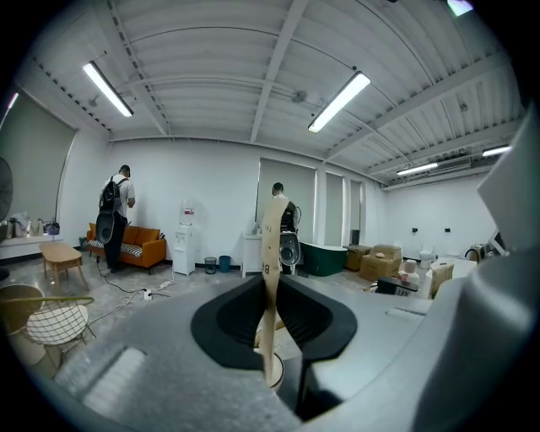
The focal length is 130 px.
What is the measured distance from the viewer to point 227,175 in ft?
8.365

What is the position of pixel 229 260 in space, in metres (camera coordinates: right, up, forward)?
(-0.773, -0.884, 2.295)

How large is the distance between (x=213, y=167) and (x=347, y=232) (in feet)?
12.401

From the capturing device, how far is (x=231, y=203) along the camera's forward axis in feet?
8.343

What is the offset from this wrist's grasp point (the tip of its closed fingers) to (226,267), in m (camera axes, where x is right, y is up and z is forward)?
(-0.825, -0.956, 2.145)

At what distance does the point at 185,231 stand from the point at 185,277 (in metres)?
0.780

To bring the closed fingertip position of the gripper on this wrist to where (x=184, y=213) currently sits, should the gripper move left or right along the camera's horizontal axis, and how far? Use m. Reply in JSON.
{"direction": "left", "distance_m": 1.507}

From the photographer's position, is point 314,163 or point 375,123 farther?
point 314,163

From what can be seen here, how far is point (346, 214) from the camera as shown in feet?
10.896

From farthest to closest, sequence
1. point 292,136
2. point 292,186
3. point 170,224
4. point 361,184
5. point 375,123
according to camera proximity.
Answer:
point 361,184 > point 292,186 > point 292,136 > point 170,224 > point 375,123

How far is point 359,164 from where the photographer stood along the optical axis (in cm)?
321.1

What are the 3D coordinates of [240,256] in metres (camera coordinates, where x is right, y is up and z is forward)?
(-0.588, -0.863, 2.509)

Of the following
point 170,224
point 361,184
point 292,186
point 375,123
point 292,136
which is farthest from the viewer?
point 361,184

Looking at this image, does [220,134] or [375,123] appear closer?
[375,123]

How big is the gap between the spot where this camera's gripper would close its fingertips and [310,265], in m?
2.707

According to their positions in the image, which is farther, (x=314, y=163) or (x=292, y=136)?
(x=314, y=163)

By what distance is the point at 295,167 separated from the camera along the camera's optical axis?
313.1 cm

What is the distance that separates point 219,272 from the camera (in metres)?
2.241

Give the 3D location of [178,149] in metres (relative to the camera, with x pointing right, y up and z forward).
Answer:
(-1.992, 1.411, 2.267)

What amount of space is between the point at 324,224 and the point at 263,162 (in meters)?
2.146

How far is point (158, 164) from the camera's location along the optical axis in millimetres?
2128

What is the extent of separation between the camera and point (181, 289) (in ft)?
4.662

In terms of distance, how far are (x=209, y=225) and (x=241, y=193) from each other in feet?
3.031

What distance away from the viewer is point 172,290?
1.334 m

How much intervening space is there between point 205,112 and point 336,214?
12.607 ft

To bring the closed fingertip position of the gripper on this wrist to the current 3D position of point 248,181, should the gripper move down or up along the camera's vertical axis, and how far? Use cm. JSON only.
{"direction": "up", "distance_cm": 74.9}

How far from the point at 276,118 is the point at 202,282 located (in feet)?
10.151
